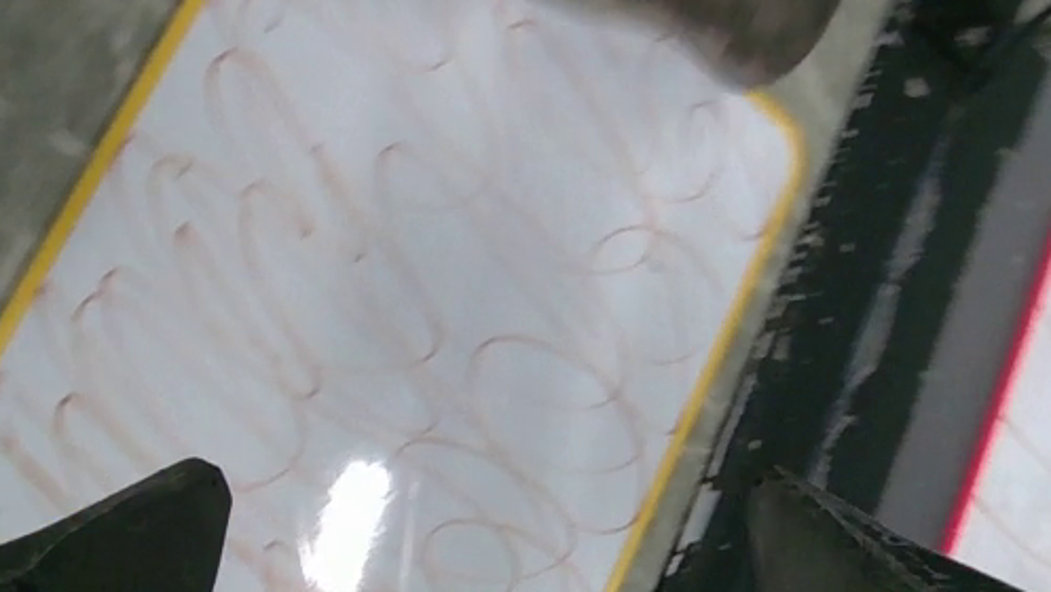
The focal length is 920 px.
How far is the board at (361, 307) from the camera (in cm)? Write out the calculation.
Actual size ~ 27.7 cm
Edges: (86, 177), (674, 456)
Size in the image = sqrt((674 - 86)**2 + (456 - 177)**2) = 651 px
Distance from the camera = focal length * actual size / size in the image = 920 * 27.7 / 651 = 39.1 cm
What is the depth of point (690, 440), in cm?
44.6
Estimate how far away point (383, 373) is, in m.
0.37
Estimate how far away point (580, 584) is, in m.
0.42
